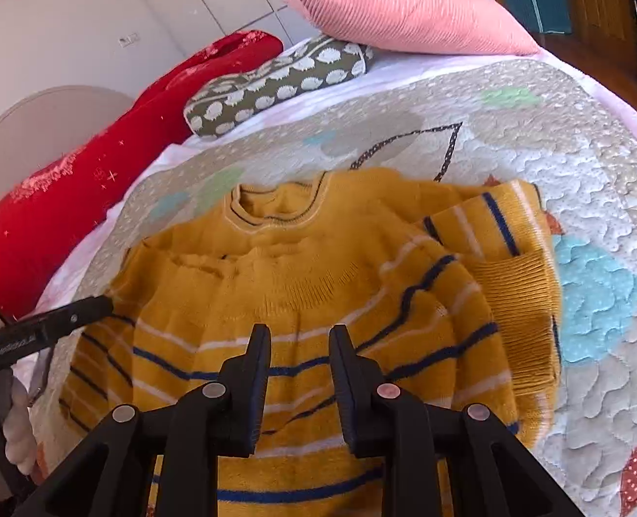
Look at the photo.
How much farther pixel (271, 5) is than pixel (146, 405) from the camera: 129.5 centimeters.
From the camera, pixel (160, 219) is more distant than pixel (433, 223) by 26.3 centimeters.
The range from the camera to pixel (487, 374) is 9.9 centimeters.
In the real scene, pixel (202, 4) and pixel (146, 405) are separated by 240.7 centimeters, point to point.
The camera sees pixel (202, 4) at a depth of 144.4 centimeters.
The z-distance from the camera to pixel (234, 24) is 158.6 centimeters.
